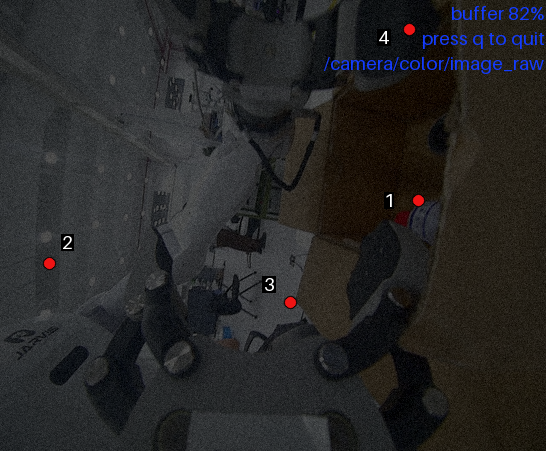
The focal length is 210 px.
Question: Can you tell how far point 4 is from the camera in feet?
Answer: 0.3 ft

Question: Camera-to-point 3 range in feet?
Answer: 7.1 ft

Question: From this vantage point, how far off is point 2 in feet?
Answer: 12.2 ft

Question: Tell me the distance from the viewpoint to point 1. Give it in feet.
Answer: 1.1 ft

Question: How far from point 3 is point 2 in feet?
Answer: 15.9 ft

